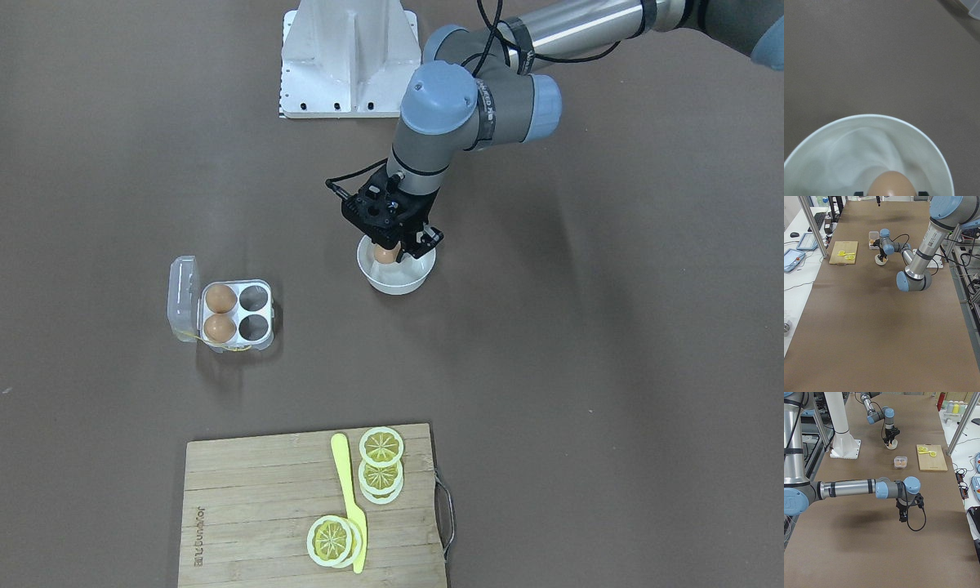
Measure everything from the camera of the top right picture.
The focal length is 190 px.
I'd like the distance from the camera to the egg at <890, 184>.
roughly 14.7 centimetres

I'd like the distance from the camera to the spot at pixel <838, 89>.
roughly 17.8 centimetres

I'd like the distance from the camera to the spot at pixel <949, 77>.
roughly 19.1 centimetres

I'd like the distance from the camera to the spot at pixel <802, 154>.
roughly 14.8 centimetres

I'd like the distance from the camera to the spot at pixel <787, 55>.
roughly 17.7 centimetres

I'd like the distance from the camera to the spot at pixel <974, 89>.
roughly 19.2 centimetres

